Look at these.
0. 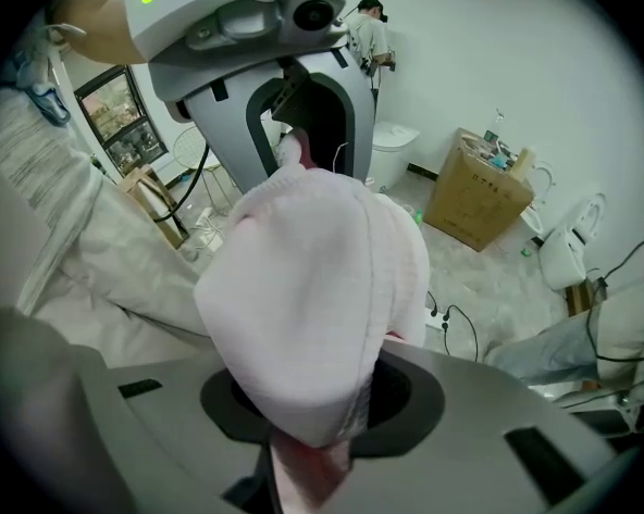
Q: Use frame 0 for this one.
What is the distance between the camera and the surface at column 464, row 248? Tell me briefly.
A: Estimated at 112.2 centimeters.
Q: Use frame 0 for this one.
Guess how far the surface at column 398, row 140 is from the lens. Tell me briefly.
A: 111.9 centimeters from the camera.
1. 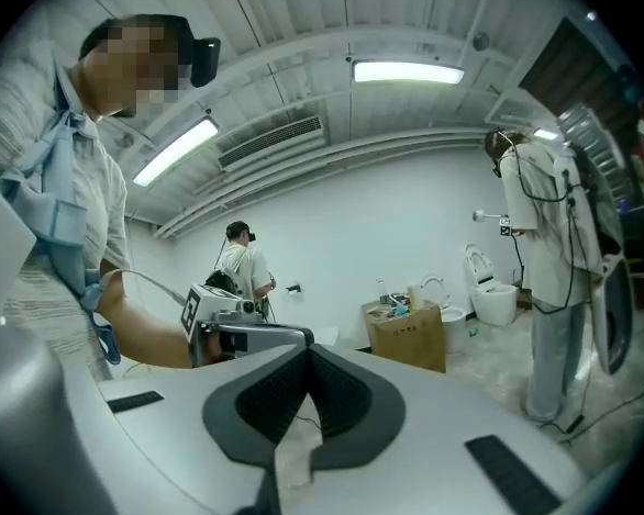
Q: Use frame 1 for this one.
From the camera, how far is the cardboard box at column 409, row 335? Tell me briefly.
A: The depth is 122.5 centimeters.
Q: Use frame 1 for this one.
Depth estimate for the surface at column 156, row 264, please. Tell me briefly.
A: About 208.4 centimeters from the camera.
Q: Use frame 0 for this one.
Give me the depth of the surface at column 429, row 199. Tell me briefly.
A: The surface at column 429, row 199 sits about 144.9 centimeters away.
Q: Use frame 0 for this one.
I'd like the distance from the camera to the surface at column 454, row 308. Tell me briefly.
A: 88.0 centimeters.
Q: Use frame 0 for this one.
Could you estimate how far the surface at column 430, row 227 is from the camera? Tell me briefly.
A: 123.9 centimeters, roughly.
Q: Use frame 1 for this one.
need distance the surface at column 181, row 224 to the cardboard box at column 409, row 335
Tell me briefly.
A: Approximately 334.9 centimeters.
